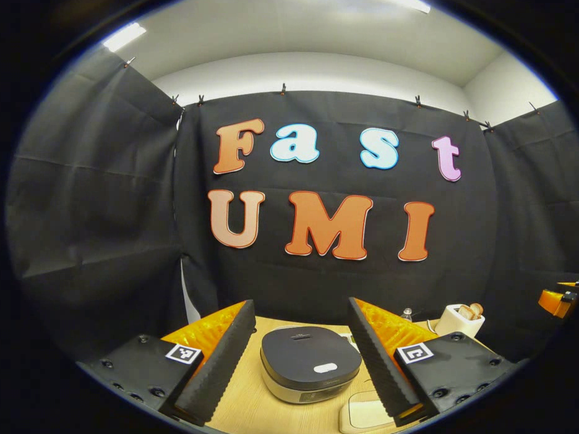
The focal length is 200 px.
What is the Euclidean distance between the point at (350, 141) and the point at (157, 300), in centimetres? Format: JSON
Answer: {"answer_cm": 135.9}
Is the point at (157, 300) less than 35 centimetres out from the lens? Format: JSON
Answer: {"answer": false}
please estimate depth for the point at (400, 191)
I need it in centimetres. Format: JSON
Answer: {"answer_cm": 80.3}
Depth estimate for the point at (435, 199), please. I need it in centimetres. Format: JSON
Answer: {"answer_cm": 76.1}
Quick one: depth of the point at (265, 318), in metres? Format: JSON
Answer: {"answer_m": 0.883}
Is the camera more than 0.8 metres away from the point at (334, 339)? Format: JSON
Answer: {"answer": false}
